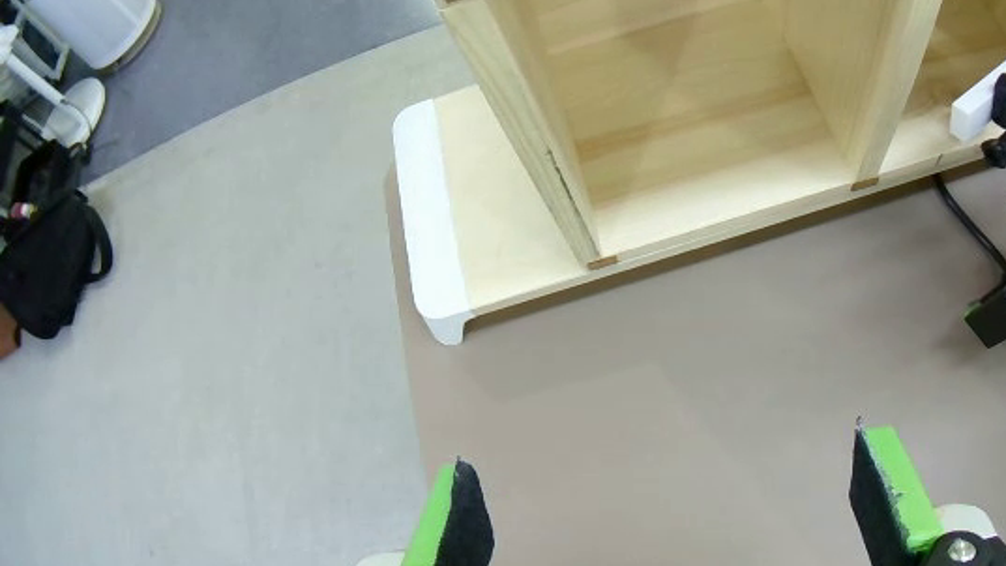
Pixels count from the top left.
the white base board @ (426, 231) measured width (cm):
3.8
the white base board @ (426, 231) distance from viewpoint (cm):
50.4
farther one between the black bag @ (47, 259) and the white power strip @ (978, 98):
black bag
